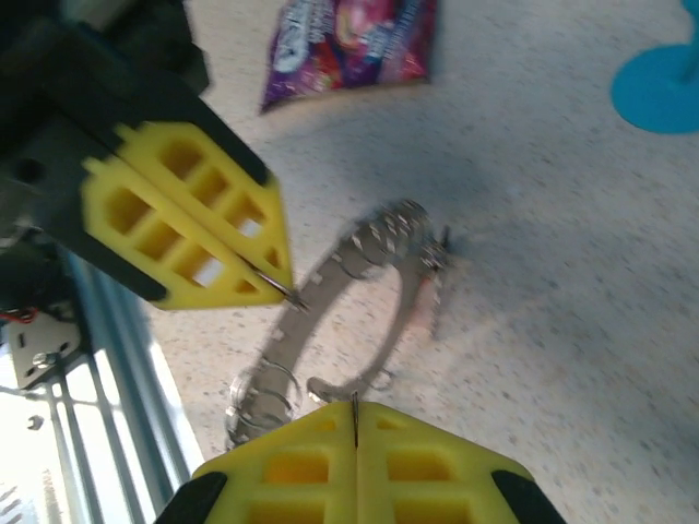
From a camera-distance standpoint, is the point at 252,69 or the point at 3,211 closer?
the point at 3,211

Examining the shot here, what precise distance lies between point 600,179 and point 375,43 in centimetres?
20.1

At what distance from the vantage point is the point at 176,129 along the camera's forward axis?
111 mm

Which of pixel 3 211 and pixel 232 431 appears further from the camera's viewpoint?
pixel 232 431

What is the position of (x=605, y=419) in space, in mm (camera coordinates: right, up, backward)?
(138, -83, -230)

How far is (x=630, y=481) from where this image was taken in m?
0.217

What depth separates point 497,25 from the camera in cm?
35.5

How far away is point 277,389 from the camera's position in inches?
5.75

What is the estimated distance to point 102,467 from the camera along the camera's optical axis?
0.309 m

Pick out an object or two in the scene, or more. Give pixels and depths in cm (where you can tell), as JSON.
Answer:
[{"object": "blurred dark-and-red key", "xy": [435, 312], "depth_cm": 27.9}, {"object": "flat grey keyring", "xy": [311, 317]}]

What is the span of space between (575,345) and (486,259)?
74 millimetres

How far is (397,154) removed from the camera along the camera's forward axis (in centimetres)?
33.6

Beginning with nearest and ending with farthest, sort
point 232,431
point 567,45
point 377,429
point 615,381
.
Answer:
point 377,429
point 232,431
point 615,381
point 567,45

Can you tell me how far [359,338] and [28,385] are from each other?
286mm

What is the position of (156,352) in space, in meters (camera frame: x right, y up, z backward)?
(-0.153, -0.067, -0.335)

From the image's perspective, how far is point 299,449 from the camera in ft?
0.233

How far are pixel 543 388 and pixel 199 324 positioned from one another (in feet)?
0.804

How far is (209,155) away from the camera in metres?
0.116
